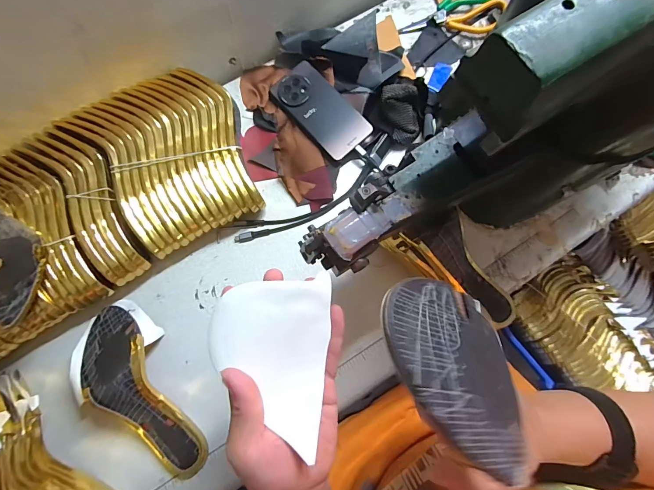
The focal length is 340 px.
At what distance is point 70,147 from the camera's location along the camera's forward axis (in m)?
0.423

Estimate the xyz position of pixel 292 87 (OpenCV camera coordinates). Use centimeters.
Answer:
(-5.4, -24.3, 51.8)

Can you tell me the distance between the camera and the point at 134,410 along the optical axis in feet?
1.331

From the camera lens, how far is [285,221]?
1.636 feet

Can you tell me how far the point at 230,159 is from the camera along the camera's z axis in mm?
452

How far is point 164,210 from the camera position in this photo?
17.36 inches

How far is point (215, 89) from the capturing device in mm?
447

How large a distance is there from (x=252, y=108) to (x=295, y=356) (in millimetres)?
414

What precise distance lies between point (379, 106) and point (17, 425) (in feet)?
1.953

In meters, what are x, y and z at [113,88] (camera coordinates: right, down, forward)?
(-0.305, -0.224, 0.477)

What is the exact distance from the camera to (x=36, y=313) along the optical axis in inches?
16.23

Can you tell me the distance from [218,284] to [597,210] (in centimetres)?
58.2

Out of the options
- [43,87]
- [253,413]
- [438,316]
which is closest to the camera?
[438,316]

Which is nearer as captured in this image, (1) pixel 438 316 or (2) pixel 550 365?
(1) pixel 438 316

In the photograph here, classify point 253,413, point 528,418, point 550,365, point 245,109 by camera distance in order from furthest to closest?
1. point 550,365
2. point 245,109
3. point 528,418
4. point 253,413

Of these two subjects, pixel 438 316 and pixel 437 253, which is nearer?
pixel 438 316

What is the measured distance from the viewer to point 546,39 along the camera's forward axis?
0.191 metres

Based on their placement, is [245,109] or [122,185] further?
[245,109]

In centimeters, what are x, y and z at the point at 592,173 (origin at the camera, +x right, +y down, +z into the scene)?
(27.9, -7.6, 35.9)

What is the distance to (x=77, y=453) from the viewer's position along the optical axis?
423mm

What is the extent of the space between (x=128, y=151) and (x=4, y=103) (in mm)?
148

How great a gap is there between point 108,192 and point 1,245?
0.395ft

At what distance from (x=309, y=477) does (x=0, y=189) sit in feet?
1.560
